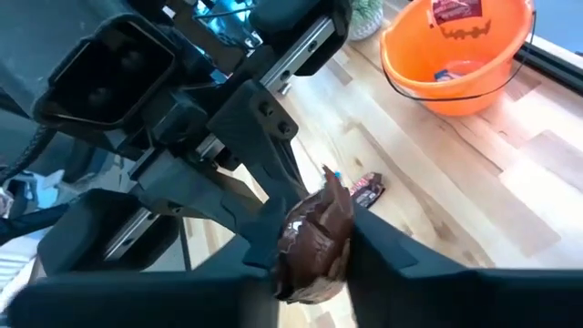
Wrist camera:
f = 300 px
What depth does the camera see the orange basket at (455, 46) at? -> About 18 in.
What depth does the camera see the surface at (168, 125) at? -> About 5 in.
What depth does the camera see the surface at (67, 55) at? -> About 4 in.
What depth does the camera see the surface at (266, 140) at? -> About 5 in.
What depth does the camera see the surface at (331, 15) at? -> About 6 in.
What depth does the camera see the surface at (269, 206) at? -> About 4 in.
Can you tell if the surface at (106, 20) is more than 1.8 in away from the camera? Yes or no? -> Yes
